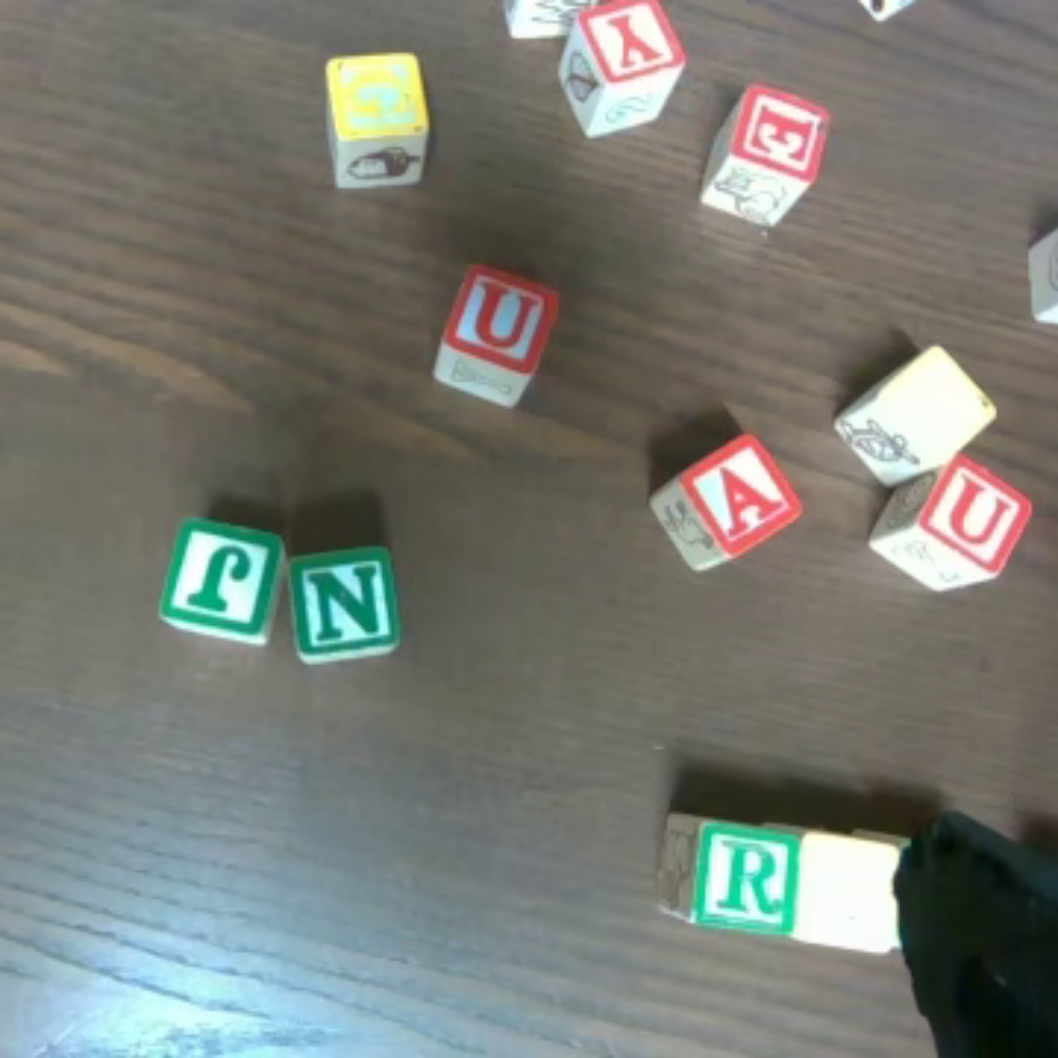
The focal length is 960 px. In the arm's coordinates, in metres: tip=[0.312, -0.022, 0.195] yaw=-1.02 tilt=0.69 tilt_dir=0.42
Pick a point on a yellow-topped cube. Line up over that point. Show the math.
Yellow-topped cube: pixel (374, 104)
Spot straight below the gripper: (344, 791)
Gap right in the picture ≈ 0.001 m
Gap up in the picture ≈ 0.214 m
Picture right, in the arm's axes = (cos(yaw), sin(yaw)) = (cos(-1.02), sin(-1.02)) = (0.523, -0.852)
Picture up, in the arm's axes = (-sin(yaw), cos(yaw)) = (0.852, 0.523)
Move = gap right * picture right + gap up * picture up = 0.001 * (0.523, -0.852) + 0.214 * (0.852, 0.523) = (0.183, 0.111) m
New position = tip + move = (0.312, -0.022) + (0.183, 0.111) = (0.495, 0.089) m
Length of the move = sqrt(0.183^2 + 0.111^2) = 0.214 m
Lined up before moving (within 0.02 m)? 0.214 >= 0.02, so no
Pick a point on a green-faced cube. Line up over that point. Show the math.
Green-faced cube: pixel (224, 562)
Spot straight below the gripper: (344, 791)
Gap right in the picture ≈ -0.037 m
Gap up in the picture ≈ 0.064 m
Picture right, in the arm's axes = (cos(yaw), sin(yaw)) = (cos(-1.02), sin(-1.02)) = (0.523, -0.852)
Picture up, in the arm's axes = (-sin(yaw), cos(yaw)) = (0.852, 0.523)
Move = gap right * picture right + gap up * picture up = -0.037 * (0.523, -0.852) + 0.064 * (0.852, 0.523) = (0.035, 0.065) m
New position = tip + move = (0.312, -0.022) + (0.035, 0.065) = (0.347, 0.043) m
Length of the move = sqrt(0.035^2 + 0.065^2) = 0.074 m
Lined up before moving (within 0.02 m)? 0.074 >= 0.02, so no
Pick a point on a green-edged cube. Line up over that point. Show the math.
Green-edged cube: pixel (733, 865)
Spot straight below the gripper: (344, 791)
Gap right in the picture ≈ 0.108 m
Gap up in the picture ≈ -0.018 m
Picture right, in the arm's axes = (cos(yaw), sin(yaw)) = (cos(-1.02), sin(-1.02)) = (0.523, -0.852)
Picture up, in the arm's axes = (-sin(yaw), cos(yaw)) = (0.852, 0.523)
Move = gap right * picture right + gap up * picture up = 0.108 * (0.523, -0.852) + (-0.018) * (0.852, 0.523) = (0.041, -0.101) m
New position = tip + move = (0.312, -0.022) + (0.041, -0.101) = (0.353, -0.123) m
Length of the move = sqrt(0.041^2 + (-0.101)^2) = 0.109 m
Lined up before moving (within 0.02 m)? 0.109 >= 0.02, so no
